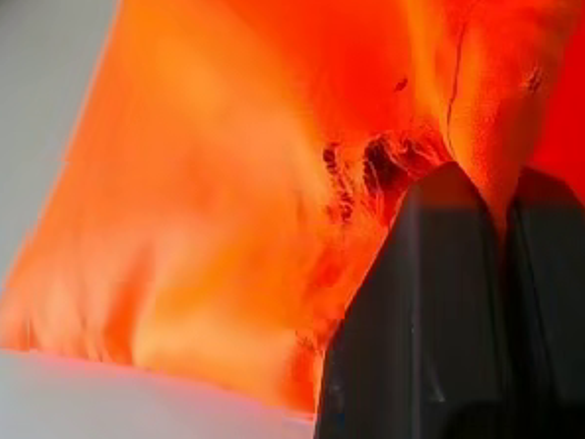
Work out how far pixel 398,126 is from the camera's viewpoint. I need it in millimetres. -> Somewhere near 110 millimetres.
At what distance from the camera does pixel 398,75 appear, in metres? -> Looks like 0.116 metres.
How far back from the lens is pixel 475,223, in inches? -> Close to 3.0 inches.
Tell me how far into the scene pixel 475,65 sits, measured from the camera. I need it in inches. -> Depth: 3.5 inches.
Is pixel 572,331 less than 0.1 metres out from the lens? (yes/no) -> yes
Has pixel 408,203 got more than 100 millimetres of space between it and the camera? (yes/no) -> no
